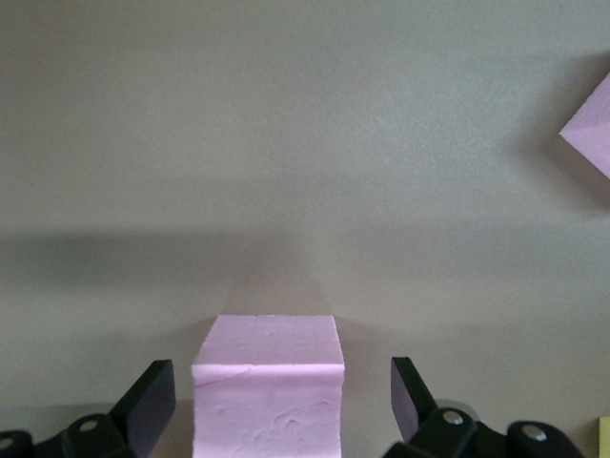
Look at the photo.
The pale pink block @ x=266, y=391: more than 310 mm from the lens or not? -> No.
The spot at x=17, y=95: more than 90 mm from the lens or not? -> Yes.
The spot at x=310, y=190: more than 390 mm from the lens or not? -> No.
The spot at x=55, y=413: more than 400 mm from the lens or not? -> No.
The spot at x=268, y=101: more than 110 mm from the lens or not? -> Yes.
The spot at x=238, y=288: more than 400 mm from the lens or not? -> No.
